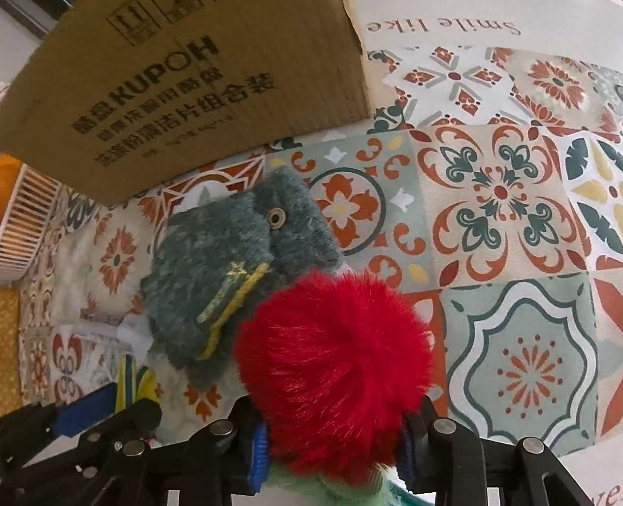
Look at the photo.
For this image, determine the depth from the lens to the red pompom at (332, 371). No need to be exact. About 3 inches.
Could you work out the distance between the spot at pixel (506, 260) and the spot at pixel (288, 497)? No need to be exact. About 7 inches.
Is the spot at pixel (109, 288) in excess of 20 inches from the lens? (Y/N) N.
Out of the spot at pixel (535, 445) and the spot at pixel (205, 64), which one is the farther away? The spot at pixel (205, 64).
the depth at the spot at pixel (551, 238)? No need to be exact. About 5 inches.
